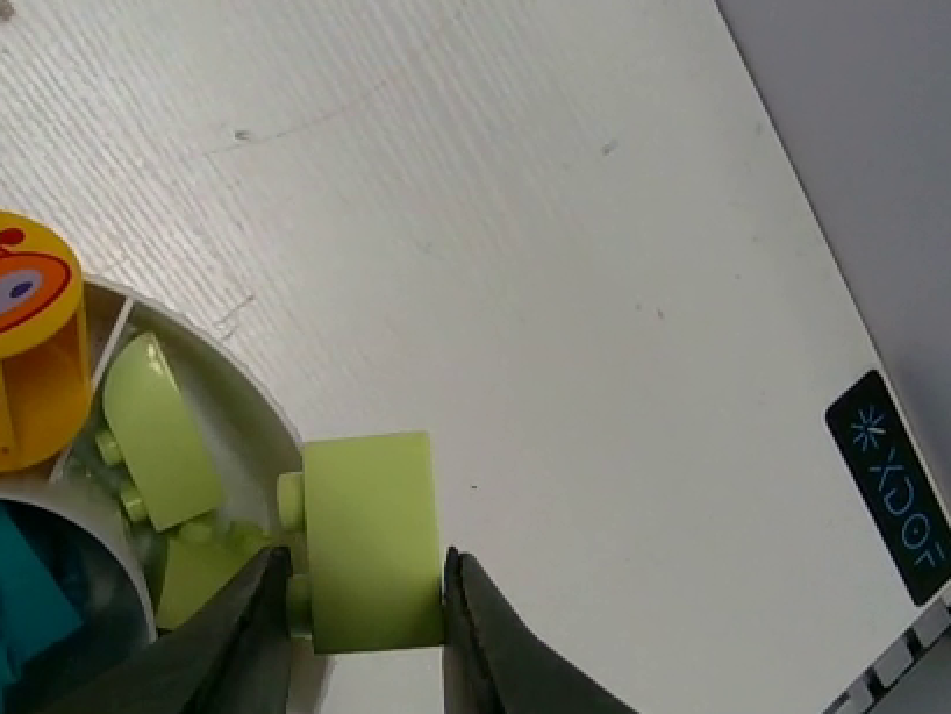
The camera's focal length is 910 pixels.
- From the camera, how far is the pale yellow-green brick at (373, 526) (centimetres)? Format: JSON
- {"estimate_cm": 13.8}
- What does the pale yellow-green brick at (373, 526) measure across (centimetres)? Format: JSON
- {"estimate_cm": 2.0}
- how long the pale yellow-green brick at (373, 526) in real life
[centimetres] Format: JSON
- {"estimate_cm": 3.2}
